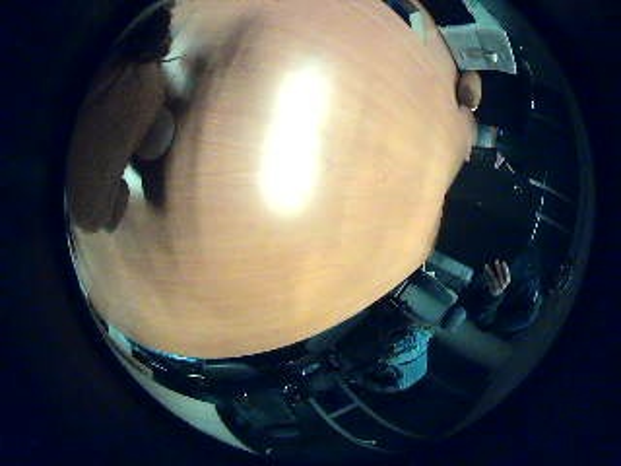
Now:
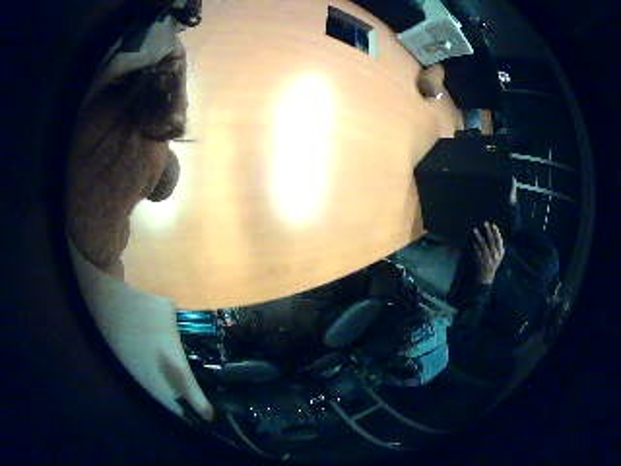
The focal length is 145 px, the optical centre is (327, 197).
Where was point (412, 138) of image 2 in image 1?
[446, 155]
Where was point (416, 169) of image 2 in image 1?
[447, 194]
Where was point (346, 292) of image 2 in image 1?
hidden
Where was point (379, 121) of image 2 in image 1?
[425, 129]
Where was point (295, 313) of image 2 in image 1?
hidden
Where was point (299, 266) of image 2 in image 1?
[294, 327]
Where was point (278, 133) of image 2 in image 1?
[265, 128]
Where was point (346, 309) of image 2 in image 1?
hidden
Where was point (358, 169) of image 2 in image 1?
[392, 201]
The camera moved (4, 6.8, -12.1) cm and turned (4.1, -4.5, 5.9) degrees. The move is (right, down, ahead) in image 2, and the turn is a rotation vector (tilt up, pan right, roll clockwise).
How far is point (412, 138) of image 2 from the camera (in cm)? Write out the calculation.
Same point in image 1: (446, 155)
Lens distortion: too large to triangulate
Estimated depth ≈ 38.6 cm
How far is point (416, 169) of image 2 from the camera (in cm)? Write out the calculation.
Same point in image 1: (447, 194)
Lens distortion: too large to triangulate
Estimated depth ≈ 39.4 cm
